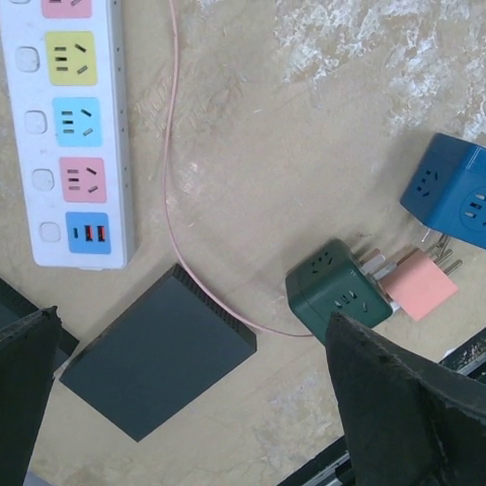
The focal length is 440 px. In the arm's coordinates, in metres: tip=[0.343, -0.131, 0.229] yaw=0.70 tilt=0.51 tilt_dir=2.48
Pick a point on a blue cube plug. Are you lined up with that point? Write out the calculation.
Blue cube plug: pixel (473, 192)
Going straight down, the gripper lands at: (233, 187)
Gap right in the image ~ 0.157 m
Gap up in the image ~ 0.014 m
Image right, in the arm's axes = (cos(yaw), sin(yaw)) = (cos(0.70), sin(0.70)) = (0.765, 0.644)
Image up, in the arm's axes = (-sin(yaw), cos(yaw)) = (-0.644, 0.765)
Move = gap right * image right + gap up * image up = 0.157 * (0.765, 0.644) + 0.014 * (-0.644, 0.765) = (0.111, 0.112) m
Goal = tip + move = (0.343, -0.131) + (0.111, 0.112) = (0.454, -0.019) m
Distance to move = sqrt(0.111**2 + 0.112**2) = 0.158 m
Lined up (within 0.02 m)? 0.158 >= 0.02, so no
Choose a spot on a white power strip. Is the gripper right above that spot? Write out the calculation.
White power strip: pixel (62, 34)
Going straight down, the gripper lands at: (233, 187)
Gap right in the image ~ -0.116 m
Gap up in the image ~ 0.106 m
Image right, in the arm's axes = (cos(yaw), sin(yaw)) = (cos(0.70), sin(0.70)) = (0.765, 0.644)
Image up, in the arm's axes = (-sin(yaw), cos(yaw)) = (-0.644, 0.765)
Move = gap right * image right + gap up * image up = -0.116 * (0.765, 0.644) + 0.106 * (-0.644, 0.765) = (-0.157, 0.006) m
Goal = tip + move = (0.343, -0.131) + (-0.157, 0.006) = (0.186, -0.125) m
Distance to move = sqrt((-0.157)**2 + 0.006**2) = 0.157 m
Lined up (within 0.02 m)? 0.157 >= 0.02, so no
